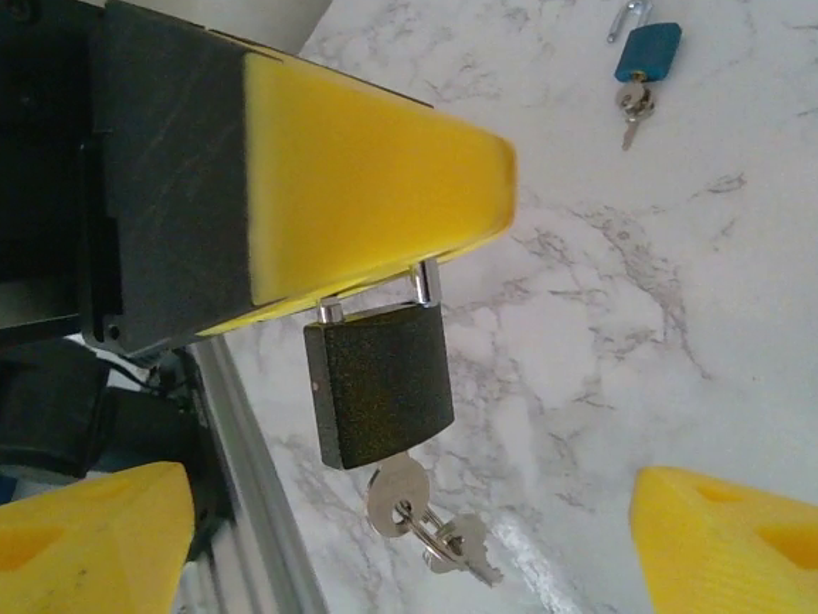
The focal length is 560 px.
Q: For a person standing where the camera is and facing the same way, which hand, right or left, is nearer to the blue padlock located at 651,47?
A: Right
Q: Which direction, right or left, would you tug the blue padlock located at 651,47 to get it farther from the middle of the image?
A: Right
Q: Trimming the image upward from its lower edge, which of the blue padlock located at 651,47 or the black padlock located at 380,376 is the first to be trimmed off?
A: The black padlock
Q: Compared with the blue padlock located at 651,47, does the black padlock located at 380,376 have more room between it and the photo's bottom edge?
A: No
